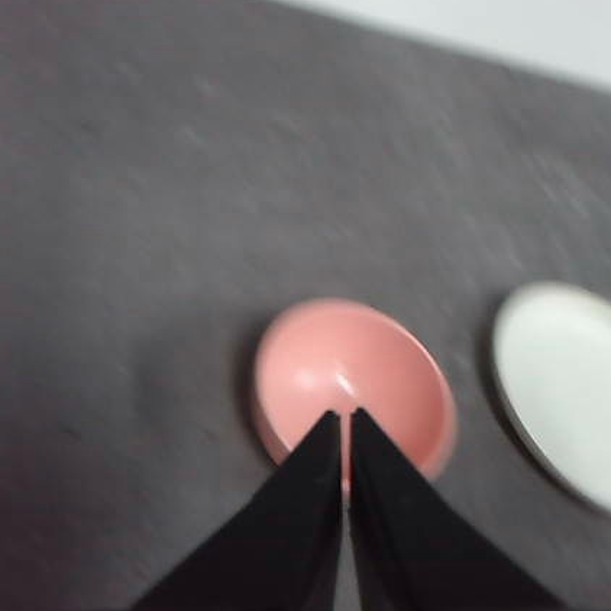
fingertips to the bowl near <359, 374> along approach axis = 27.1 centimetres
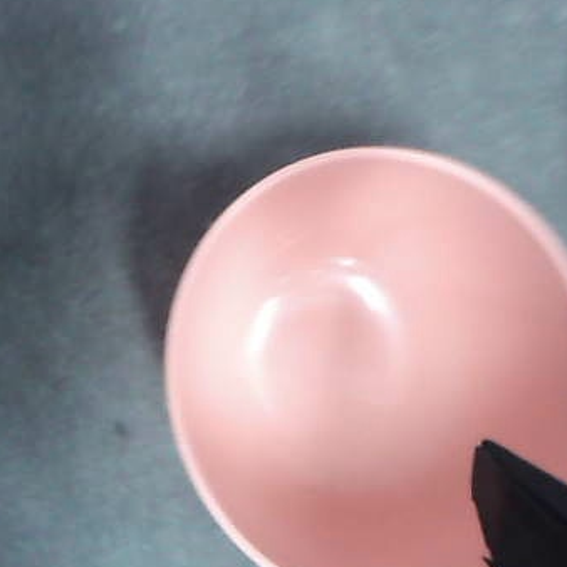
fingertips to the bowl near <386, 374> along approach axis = 12.2 centimetres
